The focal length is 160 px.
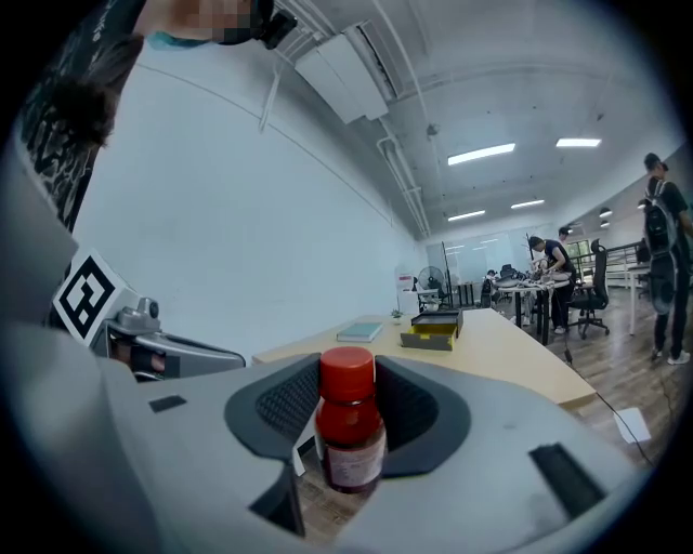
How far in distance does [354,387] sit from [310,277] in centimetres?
100.4

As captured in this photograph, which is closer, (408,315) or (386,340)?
(386,340)

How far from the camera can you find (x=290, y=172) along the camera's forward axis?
40.69 inches

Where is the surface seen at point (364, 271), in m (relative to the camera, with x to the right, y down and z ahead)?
(0.186, -0.023, 1.759)

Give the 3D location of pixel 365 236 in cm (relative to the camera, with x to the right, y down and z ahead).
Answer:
(22.1, -44.9, 194.9)

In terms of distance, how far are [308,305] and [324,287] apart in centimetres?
21.1

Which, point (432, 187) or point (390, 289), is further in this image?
point (432, 187)

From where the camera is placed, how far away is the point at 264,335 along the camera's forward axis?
2.345 feet

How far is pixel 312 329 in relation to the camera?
3.228 feet

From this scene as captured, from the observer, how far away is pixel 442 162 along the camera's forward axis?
3.214 m

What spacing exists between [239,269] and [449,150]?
4459mm

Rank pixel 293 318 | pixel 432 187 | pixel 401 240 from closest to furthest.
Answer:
pixel 293 318, pixel 401 240, pixel 432 187

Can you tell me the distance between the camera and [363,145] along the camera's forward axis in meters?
2.452

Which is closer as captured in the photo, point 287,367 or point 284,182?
point 287,367

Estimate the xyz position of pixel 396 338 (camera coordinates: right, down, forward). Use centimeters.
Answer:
(23.3, 30.6, 71.9)

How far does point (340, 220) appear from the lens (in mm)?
1519

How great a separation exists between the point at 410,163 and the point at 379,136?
1299 millimetres

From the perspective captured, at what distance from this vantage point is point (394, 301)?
254.3 centimetres

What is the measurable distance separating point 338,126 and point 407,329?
2.711 metres

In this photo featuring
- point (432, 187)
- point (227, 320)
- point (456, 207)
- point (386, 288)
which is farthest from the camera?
point (456, 207)

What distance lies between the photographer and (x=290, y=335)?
2.747 ft

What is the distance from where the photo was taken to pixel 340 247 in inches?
56.54

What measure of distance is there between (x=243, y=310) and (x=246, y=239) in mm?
337
